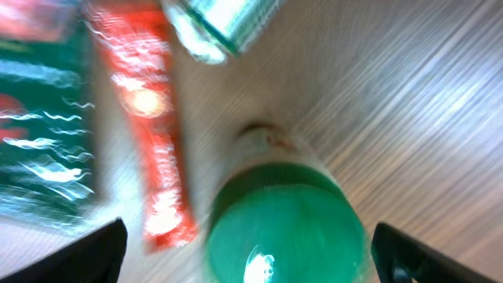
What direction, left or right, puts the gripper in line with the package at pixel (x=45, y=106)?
left
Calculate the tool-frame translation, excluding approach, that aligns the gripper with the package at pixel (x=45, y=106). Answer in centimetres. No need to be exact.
left 14 cm; up 2 cm
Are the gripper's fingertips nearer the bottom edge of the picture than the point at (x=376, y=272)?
no
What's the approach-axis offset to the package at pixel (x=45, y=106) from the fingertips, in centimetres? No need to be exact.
9 cm
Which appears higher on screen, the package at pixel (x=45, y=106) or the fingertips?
the package at pixel (x=45, y=106)
